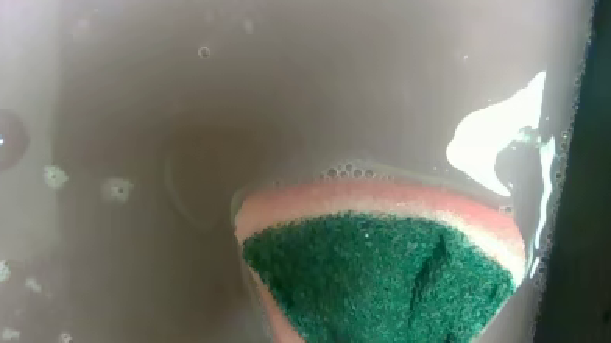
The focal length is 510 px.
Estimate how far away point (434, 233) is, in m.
0.093
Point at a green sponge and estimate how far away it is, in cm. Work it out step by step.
Pixel: (388, 290)
Opposite edges: (309, 342), (427, 219)
Size in pixels = sqrt((427 - 309)^2 + (342 - 219)^2) = 170 px
Physical size: about 3.2 cm
Depth = focal length * physical size / size in pixels = 510 * 3.2 / 170 = 9.6 cm
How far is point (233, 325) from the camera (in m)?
0.107
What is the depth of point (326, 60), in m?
0.102
